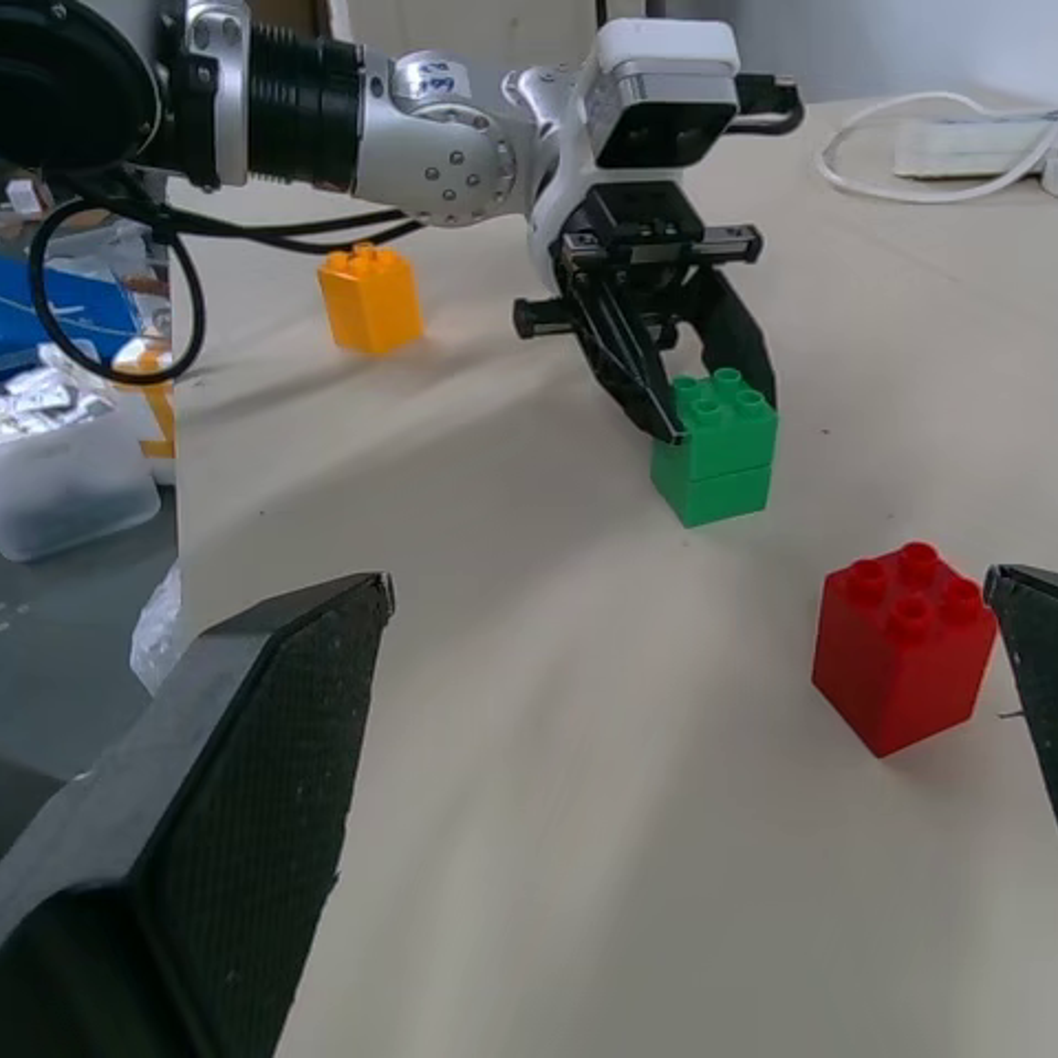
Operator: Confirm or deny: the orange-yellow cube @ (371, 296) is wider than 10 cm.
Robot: No.
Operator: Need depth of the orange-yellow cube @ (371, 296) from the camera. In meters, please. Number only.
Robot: 0.410
